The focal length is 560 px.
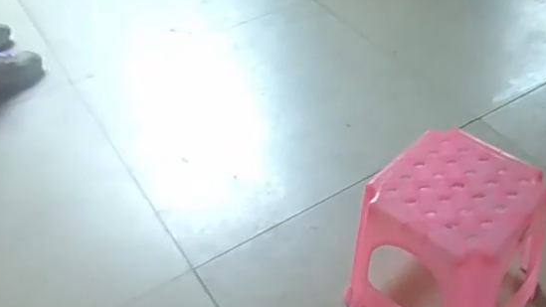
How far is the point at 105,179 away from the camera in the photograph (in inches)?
55.17

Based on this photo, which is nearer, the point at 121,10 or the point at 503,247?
the point at 503,247

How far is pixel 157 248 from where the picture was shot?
1.197 m

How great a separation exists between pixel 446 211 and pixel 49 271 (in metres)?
0.826

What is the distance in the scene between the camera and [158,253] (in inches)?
46.70

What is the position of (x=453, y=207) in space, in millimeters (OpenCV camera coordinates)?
(273, 81, 813)

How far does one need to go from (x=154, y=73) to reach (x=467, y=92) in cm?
88.9

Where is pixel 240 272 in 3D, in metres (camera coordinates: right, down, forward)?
(-0.063, 0.241, 1.132)

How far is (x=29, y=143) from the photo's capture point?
1.550 metres

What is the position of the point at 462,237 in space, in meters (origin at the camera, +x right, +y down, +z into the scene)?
(0.276, 0.122, 0.773)

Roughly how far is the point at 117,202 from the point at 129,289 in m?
0.261

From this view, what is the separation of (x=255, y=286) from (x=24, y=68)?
3.219ft

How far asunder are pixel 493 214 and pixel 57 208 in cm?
97.8

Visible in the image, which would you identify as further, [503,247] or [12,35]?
[12,35]

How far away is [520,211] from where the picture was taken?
0.785 m

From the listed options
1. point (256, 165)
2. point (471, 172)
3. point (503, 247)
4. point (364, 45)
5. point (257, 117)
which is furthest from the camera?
point (364, 45)

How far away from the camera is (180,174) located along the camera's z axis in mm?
1364

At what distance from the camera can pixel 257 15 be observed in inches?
74.28

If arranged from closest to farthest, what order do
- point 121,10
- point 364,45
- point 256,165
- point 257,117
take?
point 256,165
point 257,117
point 364,45
point 121,10

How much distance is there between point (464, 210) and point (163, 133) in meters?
0.895

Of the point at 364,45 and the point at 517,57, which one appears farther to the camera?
the point at 364,45

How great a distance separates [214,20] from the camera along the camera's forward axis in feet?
6.185

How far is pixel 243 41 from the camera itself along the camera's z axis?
1789 millimetres
